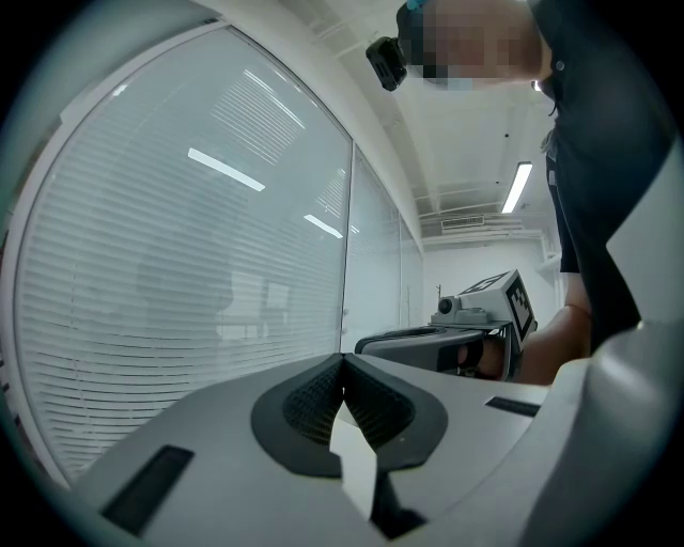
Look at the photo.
Input: Straight-line distance, the spot at 242,188 to the spot at 301,272? Give it in m. Answer in JSON.
Output: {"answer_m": 0.34}
Input: How far is the spot at 433,169 from me, looking through this camera? Give it in m. Answer in JSON.
Output: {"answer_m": 2.07}
Input: Could you tell me how far apart the spot at 436,141 and the spot at 441,188 really are? Give it in m. Answer in JSON.
Output: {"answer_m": 1.00}
Input: What is the depth value of the spot at 428,272? Give it in m. Answer in JSON.
Output: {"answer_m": 3.40}
Input: Depth reading at the spot at 436,141? Give it in m. Answer in JSON.
Output: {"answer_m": 1.61}
Input: distance camera the spot at 441,188
Give it in m. Answer in JSON.
Output: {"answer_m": 2.42}
